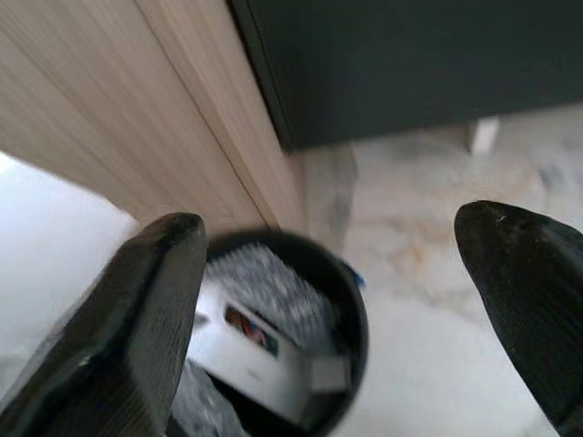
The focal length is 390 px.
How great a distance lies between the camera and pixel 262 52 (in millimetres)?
503

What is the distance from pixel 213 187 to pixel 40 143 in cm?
19.8

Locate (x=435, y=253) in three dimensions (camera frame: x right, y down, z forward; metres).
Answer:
(0.286, 0.070, 0.767)

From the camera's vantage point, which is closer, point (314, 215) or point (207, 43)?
point (207, 43)

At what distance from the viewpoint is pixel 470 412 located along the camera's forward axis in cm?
63.6

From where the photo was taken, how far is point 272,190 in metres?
0.586

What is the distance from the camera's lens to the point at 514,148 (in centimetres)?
82.2

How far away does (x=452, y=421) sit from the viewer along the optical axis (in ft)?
2.087

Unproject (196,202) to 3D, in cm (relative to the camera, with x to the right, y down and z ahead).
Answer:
(-13.6, -2.3, 55.4)

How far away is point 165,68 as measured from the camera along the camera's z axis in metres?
0.324

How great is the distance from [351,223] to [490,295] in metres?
0.753

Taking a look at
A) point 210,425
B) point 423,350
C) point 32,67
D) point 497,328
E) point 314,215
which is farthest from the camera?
point 314,215

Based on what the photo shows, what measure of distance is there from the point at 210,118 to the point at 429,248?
550 mm

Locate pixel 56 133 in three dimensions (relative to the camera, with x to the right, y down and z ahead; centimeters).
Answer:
(-23.8, -8.6, 39.1)

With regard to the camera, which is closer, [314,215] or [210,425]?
[210,425]

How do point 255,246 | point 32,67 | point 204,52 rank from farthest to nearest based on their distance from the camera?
point 255,246
point 204,52
point 32,67

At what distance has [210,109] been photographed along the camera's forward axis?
378 mm

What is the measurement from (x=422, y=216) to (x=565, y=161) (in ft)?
1.029

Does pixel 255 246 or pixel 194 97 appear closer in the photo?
pixel 194 97

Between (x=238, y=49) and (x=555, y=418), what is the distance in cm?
48.9

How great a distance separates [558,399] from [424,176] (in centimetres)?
81.7

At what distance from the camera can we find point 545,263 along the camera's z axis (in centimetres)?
6.8

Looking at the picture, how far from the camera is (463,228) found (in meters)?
0.097
